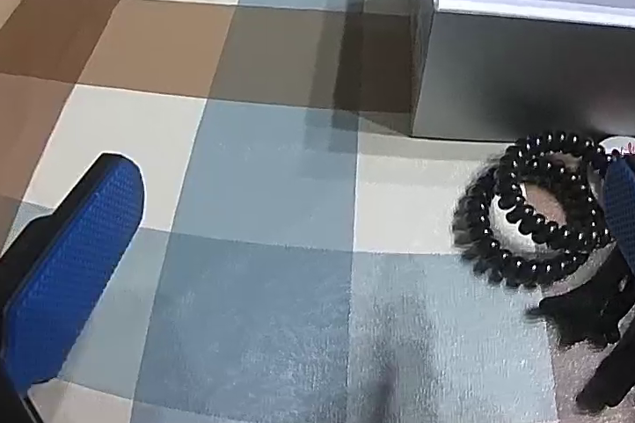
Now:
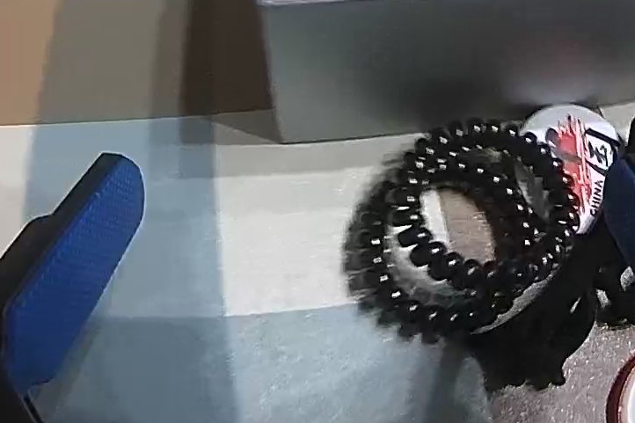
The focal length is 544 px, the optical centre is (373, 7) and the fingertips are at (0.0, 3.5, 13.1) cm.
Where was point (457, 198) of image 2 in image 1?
[541, 190]
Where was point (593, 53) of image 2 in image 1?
out of view
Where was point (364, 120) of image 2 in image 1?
[477, 127]
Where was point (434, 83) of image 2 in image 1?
[532, 107]
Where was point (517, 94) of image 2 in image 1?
[593, 123]
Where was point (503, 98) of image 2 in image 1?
[583, 125]
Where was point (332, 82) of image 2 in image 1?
[460, 91]
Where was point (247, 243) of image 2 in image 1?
[379, 202]
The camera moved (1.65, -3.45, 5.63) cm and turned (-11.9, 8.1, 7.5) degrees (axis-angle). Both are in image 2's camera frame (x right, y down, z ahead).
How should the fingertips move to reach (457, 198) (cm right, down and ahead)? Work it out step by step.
In image 1: (541, 190)
Lens distortion: significant, but it mostly cancels in the depth
Without the rotation = (541, 190) rotated by (11.9, -8.1, -7.5) degrees = (468, 50)
Disparity in y = 50 − 198 = -148 px
Pixels from centre = 50 − 7 = 43 px
Depth = (focal length × move down − pixels from centre × move ahead) ÷ disparity = (544 × (-3.45) − 43 × 5.63) ÷ (-148) = (-1876.8 − 242.09) ÷ (-148) = -2118.89 ÷ (-148) = 14.3 cm
Right of the camera ≈ 2.3 cm
Down from the camera ≈ 5.3 cm
Offset = (right, down, depth) − fingertips = (2.3, 5.3, 14.3) − (0.0, 3.5, 13.1) = (2.3, 1.8, 1.2) cm
Is that point where the fingertips would close? no
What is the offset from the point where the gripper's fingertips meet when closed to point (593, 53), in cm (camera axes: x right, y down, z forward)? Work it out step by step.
In image 1: out of view, so can't triangulate
Depth by eye ≈ 14.7 cm
Right of the camera ≈ 6.3 cm
Down from the camera ≈ 1.3 cm
Offset = (right, down, depth) − fingertips = (6.3, 1.3, 14.7) − (0.0, 3.5, 13.1) = (6.3, -2.2, 1.6) cm
Is that point where the fingertips would close? no
